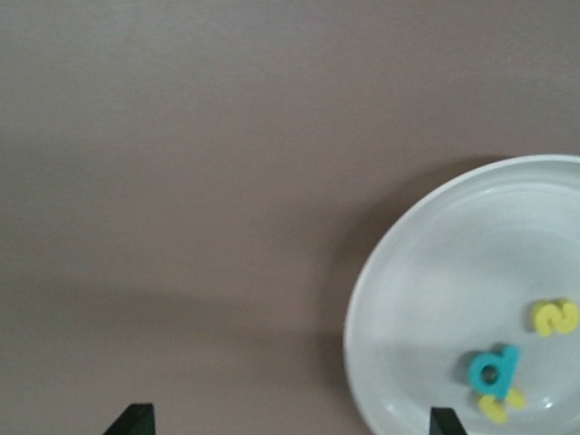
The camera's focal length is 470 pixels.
Comparing the point at (315, 44) with the point at (206, 363), the nearer to the camera is the point at (315, 44).
The depth at the point at (531, 96) is 0.24 m.
The z-distance from the camera to the point at (401, 307) is 0.26 m.
The distance from the point at (531, 334) to the point at (255, 367) is 0.17 m.
The distance from the camera to the point at (468, 190) is 0.24 m.
